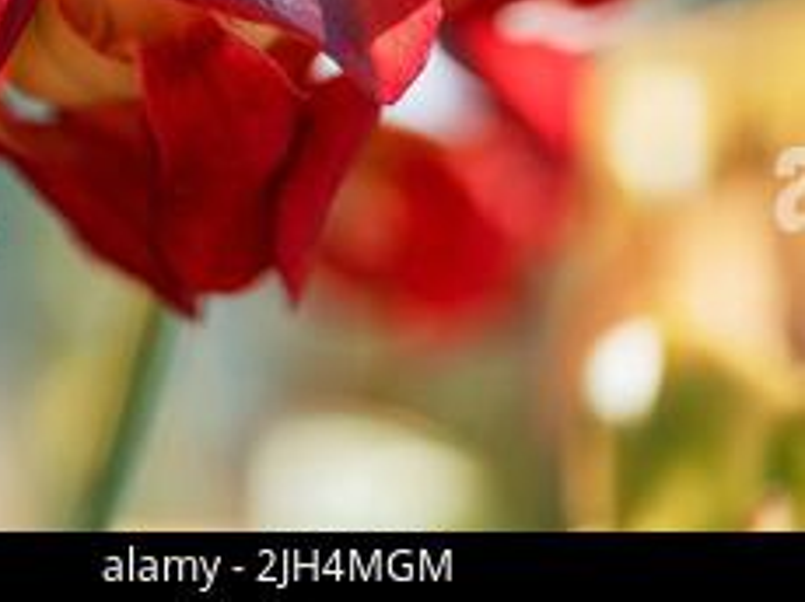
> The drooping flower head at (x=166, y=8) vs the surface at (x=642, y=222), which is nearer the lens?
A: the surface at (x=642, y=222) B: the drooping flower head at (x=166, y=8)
B
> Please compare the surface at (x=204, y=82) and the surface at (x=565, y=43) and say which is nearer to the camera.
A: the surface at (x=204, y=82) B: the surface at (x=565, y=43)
A
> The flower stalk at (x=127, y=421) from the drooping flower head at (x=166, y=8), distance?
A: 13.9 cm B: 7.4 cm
B
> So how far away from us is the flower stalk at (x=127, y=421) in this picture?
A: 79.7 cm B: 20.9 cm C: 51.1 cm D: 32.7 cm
C
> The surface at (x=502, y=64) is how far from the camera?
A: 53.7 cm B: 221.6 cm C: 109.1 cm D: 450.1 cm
A
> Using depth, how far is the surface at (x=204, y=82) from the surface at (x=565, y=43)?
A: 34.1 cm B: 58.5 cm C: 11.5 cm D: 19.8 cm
C
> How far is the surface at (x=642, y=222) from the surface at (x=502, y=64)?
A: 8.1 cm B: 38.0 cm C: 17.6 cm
A
